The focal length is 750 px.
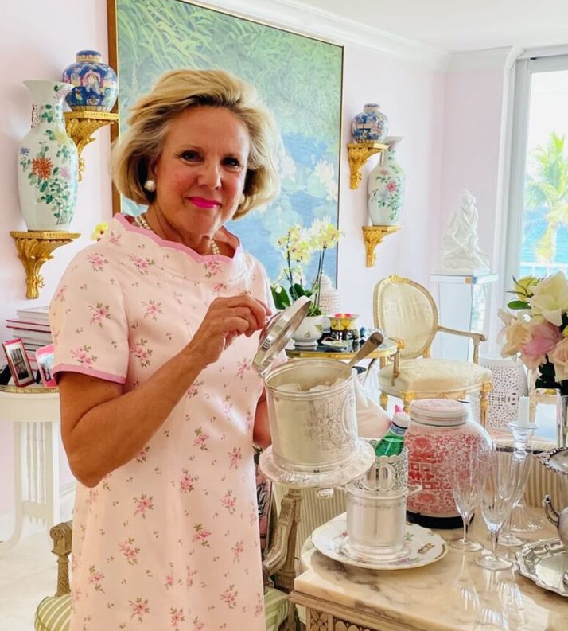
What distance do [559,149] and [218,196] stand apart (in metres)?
5.16

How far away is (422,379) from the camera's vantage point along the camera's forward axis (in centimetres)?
427

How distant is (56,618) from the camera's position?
164 cm

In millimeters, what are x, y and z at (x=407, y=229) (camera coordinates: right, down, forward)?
(964, -670, 5822)

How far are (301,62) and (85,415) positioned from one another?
12.6 feet

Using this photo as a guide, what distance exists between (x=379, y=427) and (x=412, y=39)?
13.2 ft

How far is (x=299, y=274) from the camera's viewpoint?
13.5ft

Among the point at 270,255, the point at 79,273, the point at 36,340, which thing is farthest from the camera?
the point at 270,255

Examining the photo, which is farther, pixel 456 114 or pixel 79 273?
pixel 456 114

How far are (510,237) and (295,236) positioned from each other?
2829mm

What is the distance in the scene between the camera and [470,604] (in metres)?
1.13

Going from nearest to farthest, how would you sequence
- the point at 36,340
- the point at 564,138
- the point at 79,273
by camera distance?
the point at 79,273 < the point at 36,340 < the point at 564,138

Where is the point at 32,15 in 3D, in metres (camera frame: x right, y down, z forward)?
(-1.01, -1.20, 2.97)

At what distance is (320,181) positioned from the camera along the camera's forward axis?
4.77 metres

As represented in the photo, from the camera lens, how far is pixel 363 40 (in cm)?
502

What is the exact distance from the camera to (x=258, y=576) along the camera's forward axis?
132 centimetres

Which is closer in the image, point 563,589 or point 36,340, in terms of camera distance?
point 563,589

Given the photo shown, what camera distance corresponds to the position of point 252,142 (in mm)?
1313

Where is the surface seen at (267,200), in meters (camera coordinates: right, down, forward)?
(-0.03, -0.22, 1.41)

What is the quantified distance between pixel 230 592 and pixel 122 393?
399 millimetres

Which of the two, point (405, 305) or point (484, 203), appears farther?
point (484, 203)

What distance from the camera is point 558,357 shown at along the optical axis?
1188 mm

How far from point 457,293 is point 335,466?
179 inches
